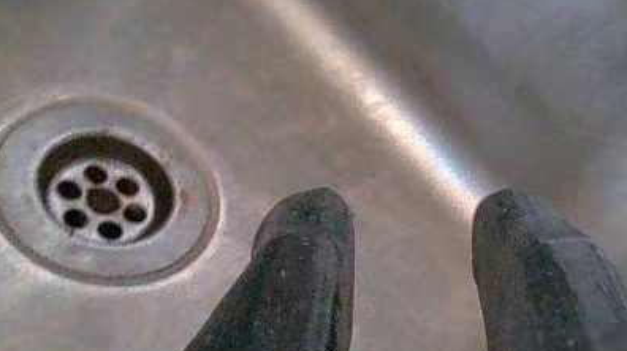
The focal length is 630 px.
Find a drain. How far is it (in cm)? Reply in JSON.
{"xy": [95, 188], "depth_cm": 25.9}
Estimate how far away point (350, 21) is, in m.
0.327
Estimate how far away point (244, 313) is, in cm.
6.7
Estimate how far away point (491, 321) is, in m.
0.081
